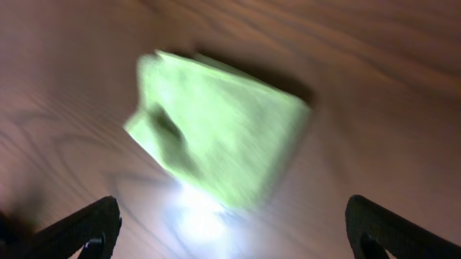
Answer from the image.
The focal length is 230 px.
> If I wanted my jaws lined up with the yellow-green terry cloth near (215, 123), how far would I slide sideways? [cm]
left: 1.3
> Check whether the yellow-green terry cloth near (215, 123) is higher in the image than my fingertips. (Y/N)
Y
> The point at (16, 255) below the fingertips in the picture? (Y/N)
Y
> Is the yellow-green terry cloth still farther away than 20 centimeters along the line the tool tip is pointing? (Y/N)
N
